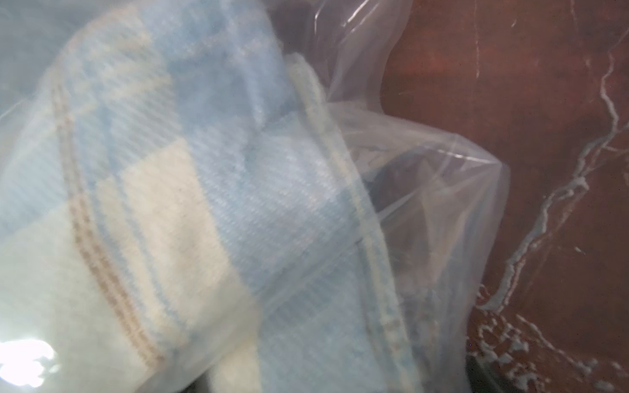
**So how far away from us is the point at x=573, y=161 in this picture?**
Approx. 0.108 meters.

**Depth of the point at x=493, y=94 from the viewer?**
Approx. 0.129 meters.

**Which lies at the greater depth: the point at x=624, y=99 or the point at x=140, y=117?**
The point at x=624, y=99.

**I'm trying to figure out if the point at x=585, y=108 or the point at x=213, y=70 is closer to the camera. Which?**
The point at x=213, y=70.

